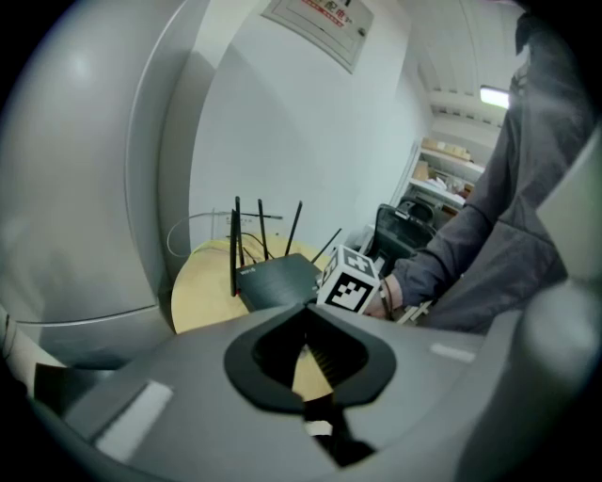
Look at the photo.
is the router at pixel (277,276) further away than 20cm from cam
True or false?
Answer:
true
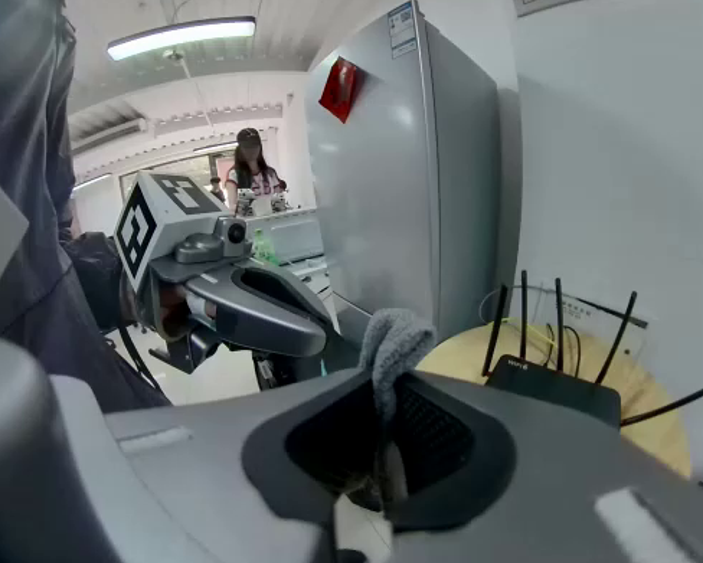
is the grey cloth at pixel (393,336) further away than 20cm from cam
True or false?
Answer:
false
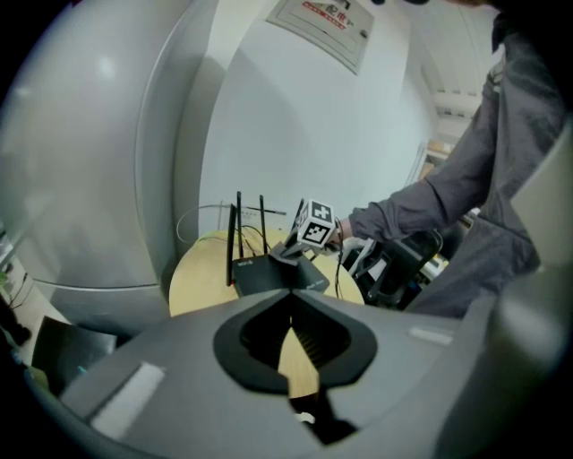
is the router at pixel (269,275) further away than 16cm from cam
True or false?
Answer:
true
